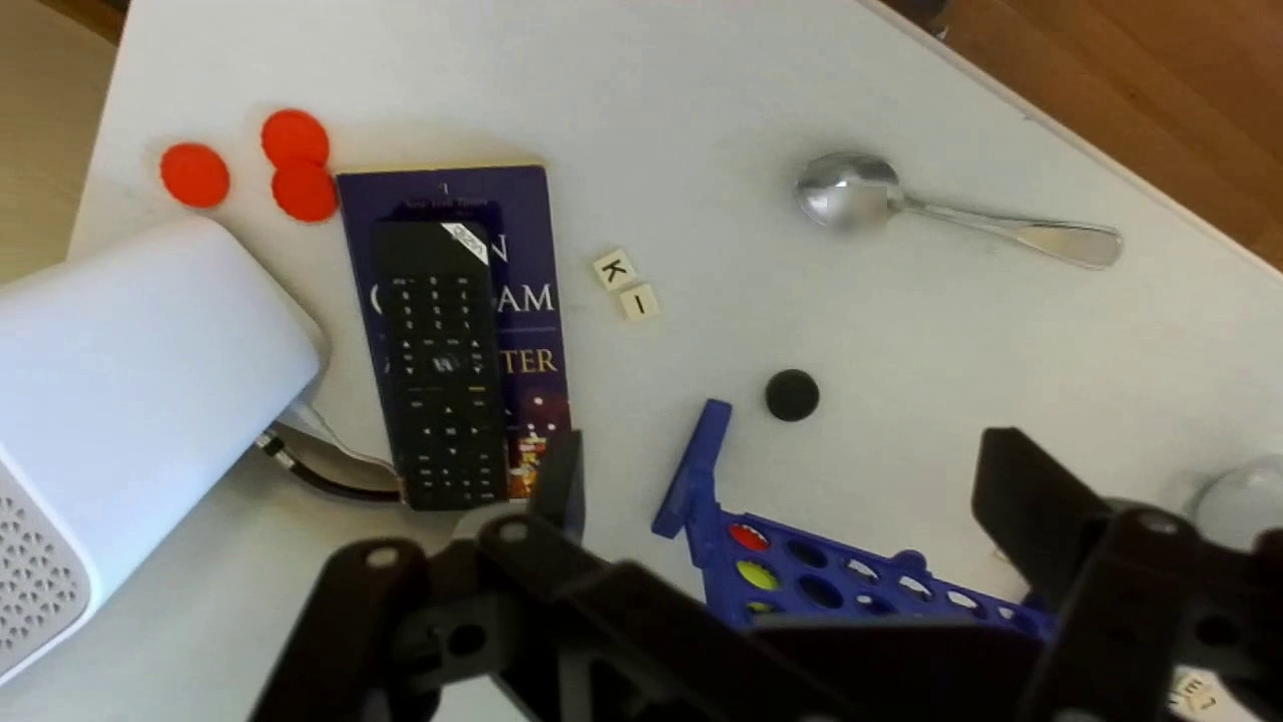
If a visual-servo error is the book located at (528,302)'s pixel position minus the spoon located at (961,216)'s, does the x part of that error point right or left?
left
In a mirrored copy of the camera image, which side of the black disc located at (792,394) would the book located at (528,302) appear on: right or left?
right
